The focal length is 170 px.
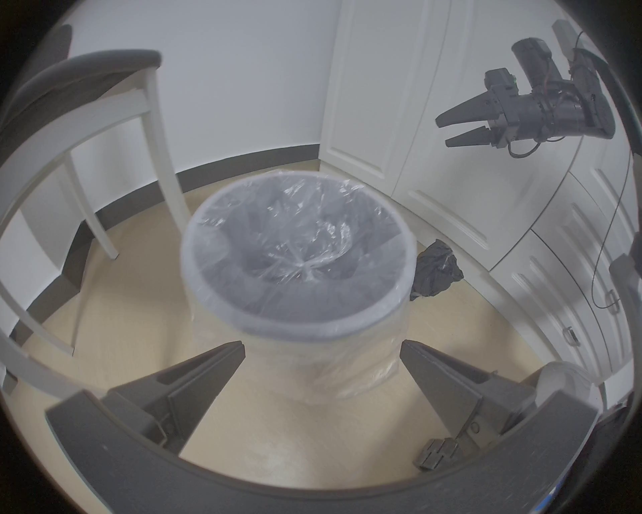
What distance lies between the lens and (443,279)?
28.9 centimetres

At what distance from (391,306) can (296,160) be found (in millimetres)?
973

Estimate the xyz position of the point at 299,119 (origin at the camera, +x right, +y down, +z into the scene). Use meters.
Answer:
(-0.111, -0.698, 0.726)

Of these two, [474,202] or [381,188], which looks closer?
[474,202]

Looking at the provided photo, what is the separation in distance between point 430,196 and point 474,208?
13.6 centimetres

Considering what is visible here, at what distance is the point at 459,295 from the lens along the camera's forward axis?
1.413 feet

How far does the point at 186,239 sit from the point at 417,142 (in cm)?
57.7

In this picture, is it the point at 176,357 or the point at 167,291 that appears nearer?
the point at 176,357

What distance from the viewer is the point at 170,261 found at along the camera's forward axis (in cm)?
37.7

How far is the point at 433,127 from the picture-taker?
0.346 meters

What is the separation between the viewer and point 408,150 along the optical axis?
434 millimetres

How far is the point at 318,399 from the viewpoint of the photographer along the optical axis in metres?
0.243

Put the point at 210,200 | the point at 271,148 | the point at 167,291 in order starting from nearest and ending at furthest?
the point at 210,200 → the point at 167,291 → the point at 271,148

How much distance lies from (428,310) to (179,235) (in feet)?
2.440

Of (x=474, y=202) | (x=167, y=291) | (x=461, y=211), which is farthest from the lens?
(x=461, y=211)

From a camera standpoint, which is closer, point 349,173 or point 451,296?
point 451,296

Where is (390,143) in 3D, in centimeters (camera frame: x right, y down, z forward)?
(22.0, -36.1, 46.5)

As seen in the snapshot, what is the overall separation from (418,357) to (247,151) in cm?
90.3

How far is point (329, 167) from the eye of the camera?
2.373 feet

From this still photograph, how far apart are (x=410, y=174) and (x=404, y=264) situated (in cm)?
45.9

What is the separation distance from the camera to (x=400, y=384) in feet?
0.880

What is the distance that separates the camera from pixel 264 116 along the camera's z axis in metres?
0.615

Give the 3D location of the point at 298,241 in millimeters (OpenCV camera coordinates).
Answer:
(-37, -26, 273)
